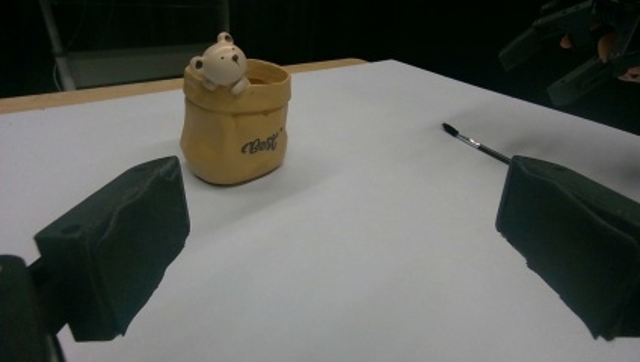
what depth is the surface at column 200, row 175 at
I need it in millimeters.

Roughly 248 mm.

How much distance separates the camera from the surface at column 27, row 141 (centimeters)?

Approximately 27.4 cm.

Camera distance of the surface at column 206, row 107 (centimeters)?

Depth: 21.9 cm.

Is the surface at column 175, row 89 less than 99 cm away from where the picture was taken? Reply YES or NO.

YES

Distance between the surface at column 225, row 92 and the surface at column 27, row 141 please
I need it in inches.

My estimate is 7.8 in.

